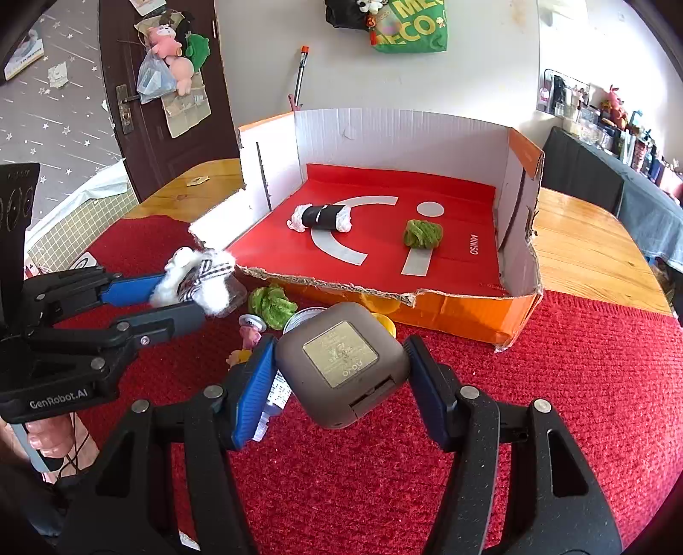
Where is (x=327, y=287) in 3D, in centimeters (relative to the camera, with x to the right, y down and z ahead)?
(-0.6, 0.8, 14.5)

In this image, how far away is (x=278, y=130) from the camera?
0.290 m

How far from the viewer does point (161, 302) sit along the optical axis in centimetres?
13.8

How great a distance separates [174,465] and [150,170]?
55.35 inches

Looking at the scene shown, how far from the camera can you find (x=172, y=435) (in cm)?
5.9

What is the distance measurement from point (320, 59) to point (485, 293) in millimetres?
1409

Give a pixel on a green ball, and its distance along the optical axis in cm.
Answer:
(423, 233), 21.8 cm

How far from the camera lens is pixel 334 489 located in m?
0.104

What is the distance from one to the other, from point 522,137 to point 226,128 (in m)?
1.748

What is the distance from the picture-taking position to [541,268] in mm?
212

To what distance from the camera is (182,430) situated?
0.200 feet

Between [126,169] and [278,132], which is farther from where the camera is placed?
[126,169]

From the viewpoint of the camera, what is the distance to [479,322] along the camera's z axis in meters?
0.136

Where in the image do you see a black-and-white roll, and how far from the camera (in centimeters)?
(321, 216), 25.7 centimeters

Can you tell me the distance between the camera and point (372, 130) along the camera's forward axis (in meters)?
0.293

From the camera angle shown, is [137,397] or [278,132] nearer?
[137,397]

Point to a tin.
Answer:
(299, 317)

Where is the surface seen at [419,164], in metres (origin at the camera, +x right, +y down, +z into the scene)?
(0.099, -0.133, 0.294)

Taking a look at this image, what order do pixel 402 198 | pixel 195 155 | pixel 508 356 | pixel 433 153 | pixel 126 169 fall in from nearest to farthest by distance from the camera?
1. pixel 508 356
2. pixel 433 153
3. pixel 402 198
4. pixel 126 169
5. pixel 195 155

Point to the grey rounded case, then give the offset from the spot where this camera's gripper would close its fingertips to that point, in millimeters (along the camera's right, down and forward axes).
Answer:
[342, 362], offset (0, -1, -29)

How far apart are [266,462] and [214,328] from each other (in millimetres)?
113
